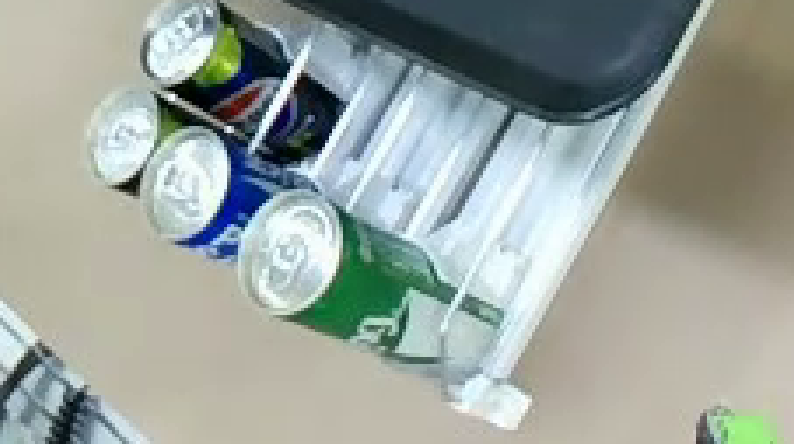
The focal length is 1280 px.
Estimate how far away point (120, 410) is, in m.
0.713
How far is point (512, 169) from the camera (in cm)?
61.6
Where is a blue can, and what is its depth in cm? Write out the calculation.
Location: (204, 190)
Edges: (182, 243), (240, 143)
Apparent size = √((240 - 182)² + (243 - 143)²) = 116 px
True size ≈ 5.0 cm
Distance = focal length · true size / apparent size = 1280 · 5.0 / 116 = 55.2 cm
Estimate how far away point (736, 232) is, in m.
0.545
